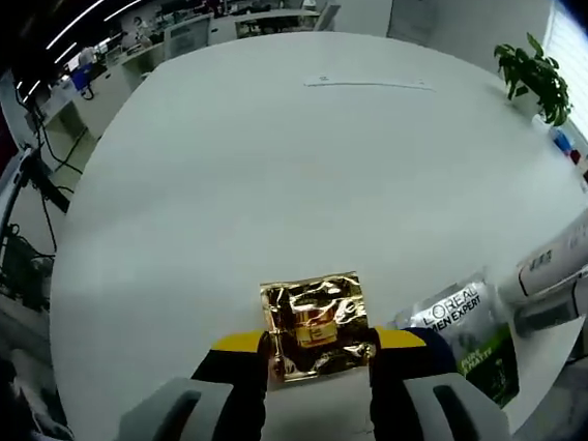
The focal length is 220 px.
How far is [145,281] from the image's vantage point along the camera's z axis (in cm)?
16.3

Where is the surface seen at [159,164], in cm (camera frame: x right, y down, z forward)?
(-17.6, -7.5, 24.1)

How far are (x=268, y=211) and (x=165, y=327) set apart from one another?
5.40 inches

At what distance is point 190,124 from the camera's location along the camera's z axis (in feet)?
0.924

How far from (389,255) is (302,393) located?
12.7 centimetres

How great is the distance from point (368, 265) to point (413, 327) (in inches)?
2.44

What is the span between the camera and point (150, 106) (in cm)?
35.4

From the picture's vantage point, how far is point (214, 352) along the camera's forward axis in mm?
78

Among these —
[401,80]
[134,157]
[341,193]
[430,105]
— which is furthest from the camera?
[401,80]

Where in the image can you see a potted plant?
(533, 78)

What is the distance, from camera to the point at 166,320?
145 millimetres

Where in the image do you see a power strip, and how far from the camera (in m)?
(368,83), 0.331 m

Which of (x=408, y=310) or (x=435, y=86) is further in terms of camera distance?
(x=435, y=86)

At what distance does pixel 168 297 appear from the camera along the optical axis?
0.155m

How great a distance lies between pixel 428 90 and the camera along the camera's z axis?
0.338m

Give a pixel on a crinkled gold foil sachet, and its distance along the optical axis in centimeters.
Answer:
[315,325], 11.6 centimeters

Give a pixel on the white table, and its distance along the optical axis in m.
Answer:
[278, 158], 0.226 m

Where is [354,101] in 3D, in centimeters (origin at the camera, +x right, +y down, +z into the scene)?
(9.0, -18.2, 29.0)

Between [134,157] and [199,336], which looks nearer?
[199,336]

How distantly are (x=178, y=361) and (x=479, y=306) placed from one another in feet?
0.843

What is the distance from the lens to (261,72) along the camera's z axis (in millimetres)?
368
